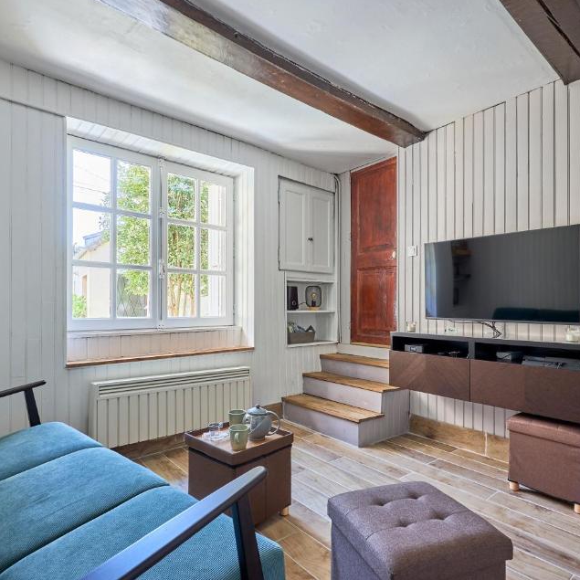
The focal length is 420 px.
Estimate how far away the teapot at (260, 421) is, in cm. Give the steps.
Edge pixels: (256, 404), (256, 441)
True size ≈ 19.0 cm
Apparent size = 441 - 404 = 37 px
Distance = focal length * true size / apparent size = 420 * 19.0 / 37 = 215.7 cm
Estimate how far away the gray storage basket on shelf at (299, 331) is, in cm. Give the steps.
Edge pixels: (286, 332), (315, 332)
True size ≈ 30.9 cm
Apparent size = 315 - 286 = 29 px
Distance = focal length * true size / apparent size = 420 * 30.9 / 29 = 447.5 cm
